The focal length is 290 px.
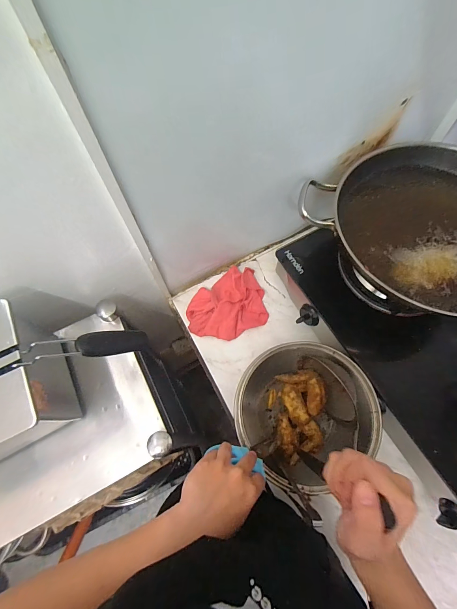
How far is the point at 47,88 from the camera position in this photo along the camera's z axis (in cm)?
26.2

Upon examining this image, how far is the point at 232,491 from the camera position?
0.318 metres

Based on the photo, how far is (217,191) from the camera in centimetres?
62.1

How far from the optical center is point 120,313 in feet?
1.849

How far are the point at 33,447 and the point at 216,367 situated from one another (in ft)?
1.104

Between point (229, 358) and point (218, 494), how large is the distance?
12.81 inches

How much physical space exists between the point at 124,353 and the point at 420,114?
0.755 meters

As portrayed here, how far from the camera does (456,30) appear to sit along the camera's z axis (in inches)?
19.97

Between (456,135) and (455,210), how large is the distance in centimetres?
20.9

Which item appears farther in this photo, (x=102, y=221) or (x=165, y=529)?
(x=102, y=221)

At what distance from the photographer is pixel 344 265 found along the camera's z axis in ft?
1.952

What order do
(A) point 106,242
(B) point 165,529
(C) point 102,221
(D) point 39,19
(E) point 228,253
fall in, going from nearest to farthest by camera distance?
1. (D) point 39,19
2. (B) point 165,529
3. (C) point 102,221
4. (A) point 106,242
5. (E) point 228,253

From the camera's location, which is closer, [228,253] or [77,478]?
[77,478]

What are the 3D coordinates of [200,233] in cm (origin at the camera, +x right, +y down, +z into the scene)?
(-6.2, -15.8, 64.6)

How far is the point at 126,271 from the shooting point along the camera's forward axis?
21.79 inches

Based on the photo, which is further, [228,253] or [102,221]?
[228,253]

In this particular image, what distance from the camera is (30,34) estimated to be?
0.751ft

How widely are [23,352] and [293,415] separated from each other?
42.4cm

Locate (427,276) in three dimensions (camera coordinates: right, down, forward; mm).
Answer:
(327, -46, 480)

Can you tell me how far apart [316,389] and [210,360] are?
0.222 m

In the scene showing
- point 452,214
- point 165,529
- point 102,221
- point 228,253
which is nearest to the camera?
point 165,529

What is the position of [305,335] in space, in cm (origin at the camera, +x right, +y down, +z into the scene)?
(16.6, 6.7, 62.8)

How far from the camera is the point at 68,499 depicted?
43.6cm
